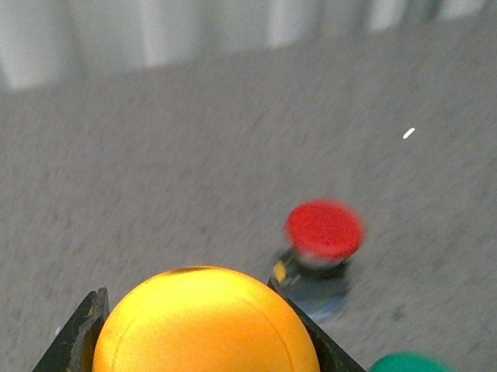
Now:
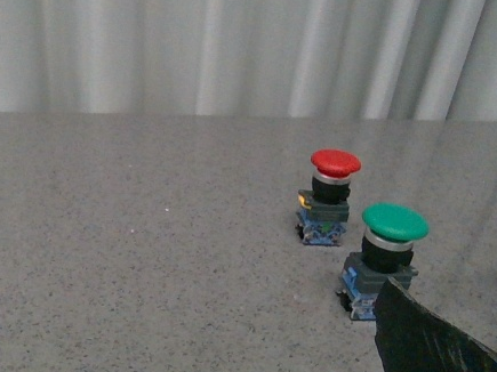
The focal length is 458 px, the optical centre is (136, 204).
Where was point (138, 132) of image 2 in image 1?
[73, 116]
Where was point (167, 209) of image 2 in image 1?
[104, 274]
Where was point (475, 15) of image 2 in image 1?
out of view
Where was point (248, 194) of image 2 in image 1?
[213, 223]
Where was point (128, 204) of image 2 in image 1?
[53, 273]
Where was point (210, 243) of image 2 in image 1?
hidden
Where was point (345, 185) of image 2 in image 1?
[340, 263]
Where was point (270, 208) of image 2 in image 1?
[242, 249]
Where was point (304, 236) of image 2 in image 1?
hidden
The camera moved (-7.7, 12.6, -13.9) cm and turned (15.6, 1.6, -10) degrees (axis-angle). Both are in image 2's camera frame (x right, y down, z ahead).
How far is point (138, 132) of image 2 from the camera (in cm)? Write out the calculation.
Same point in image 1: (73, 116)
Lens distortion: small
Without the rotation = (73, 116) rotated by (-15.6, -1.6, 10) degrees = (66, 231)
Disparity in y = 231 - 132 = 99 px
Pixels from centre = 231 - 204 = 27 px
Depth = (focal length * move down - pixels from centre * move ahead) / disparity = (458 * 12.6 - 27 * (-13.9)) / 99 = (5770.8 - (-375.3)) / 99 = 6146.1 / 99 = 62.1 cm
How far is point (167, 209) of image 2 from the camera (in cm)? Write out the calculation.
Same point in image 1: (104, 274)
Lens distortion: small
Without the rotation = (104, 274) rotated by (-15.6, -1.6, 10) degrees = (64, 402)
Disparity in y = 402 - 209 = 193 px
Pixels from centre = 402 - 204 = 198 px
Depth = (focal length * move down - pixels from centre * move ahead) / disparity = (458 * 12.6 - 198 * (-13.9)) / 193 = (5770.8 - (-2752.2)) / 193 = 8523 / 193 = 44.2 cm
